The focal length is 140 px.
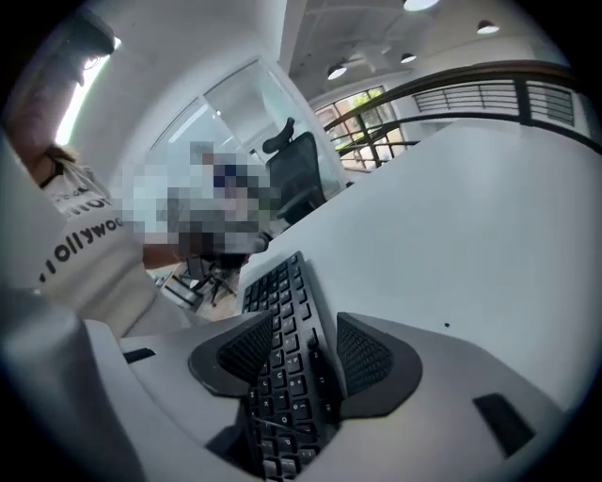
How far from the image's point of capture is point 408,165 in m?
0.264

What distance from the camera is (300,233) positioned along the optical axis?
298 mm

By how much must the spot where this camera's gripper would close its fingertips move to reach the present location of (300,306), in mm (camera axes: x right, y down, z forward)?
(3, 23, 45)

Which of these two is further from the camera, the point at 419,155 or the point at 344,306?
the point at 419,155

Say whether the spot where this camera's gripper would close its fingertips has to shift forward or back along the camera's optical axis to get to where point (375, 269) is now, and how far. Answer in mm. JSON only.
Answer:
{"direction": "forward", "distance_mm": 47}

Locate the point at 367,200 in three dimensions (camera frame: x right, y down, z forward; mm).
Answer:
(123, -78, 256)

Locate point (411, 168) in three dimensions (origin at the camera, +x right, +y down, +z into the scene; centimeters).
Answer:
(23.7, -15.7, 24.8)

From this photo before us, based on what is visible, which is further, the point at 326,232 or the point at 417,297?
the point at 326,232

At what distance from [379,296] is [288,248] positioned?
0.195 m

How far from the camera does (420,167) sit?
235 millimetres

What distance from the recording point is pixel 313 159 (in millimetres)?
717

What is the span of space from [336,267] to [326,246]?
49 mm

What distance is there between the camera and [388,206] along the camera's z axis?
212 mm

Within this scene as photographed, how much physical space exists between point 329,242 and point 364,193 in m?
0.142

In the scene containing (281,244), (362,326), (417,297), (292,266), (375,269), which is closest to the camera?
(362,326)

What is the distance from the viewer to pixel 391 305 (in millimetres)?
117

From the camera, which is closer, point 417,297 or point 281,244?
point 417,297

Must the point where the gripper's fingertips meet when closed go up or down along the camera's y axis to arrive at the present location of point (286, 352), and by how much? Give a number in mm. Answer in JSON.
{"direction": "down", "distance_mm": 59}

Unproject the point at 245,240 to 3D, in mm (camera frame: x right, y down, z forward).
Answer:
(-81, 1, 184)

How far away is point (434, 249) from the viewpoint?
126 mm

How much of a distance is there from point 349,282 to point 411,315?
7.6 cm

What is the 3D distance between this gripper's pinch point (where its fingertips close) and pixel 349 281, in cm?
8.3

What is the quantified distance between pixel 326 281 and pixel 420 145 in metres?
0.473

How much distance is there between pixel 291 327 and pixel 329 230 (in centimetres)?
17.2

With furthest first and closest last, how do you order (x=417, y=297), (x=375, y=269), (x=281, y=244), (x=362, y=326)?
(x=281, y=244) > (x=375, y=269) > (x=417, y=297) > (x=362, y=326)

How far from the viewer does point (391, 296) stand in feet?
0.405

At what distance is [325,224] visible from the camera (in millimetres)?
272
